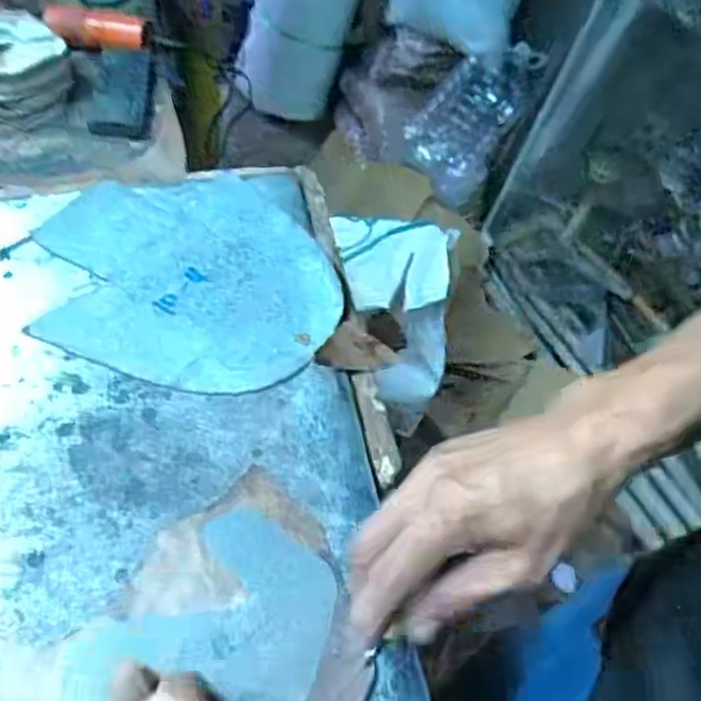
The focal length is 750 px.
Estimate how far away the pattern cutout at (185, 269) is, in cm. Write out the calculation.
Edges: (30, 324), (339, 322)
Actual size ≈ 23.1 cm
Size in the image = √((339 − 30)² + (324 − 322)²) = 309 px
Distance from the camera = focal length × actual size / size in the image = 750 × 23.1 / 309 = 56.1 cm
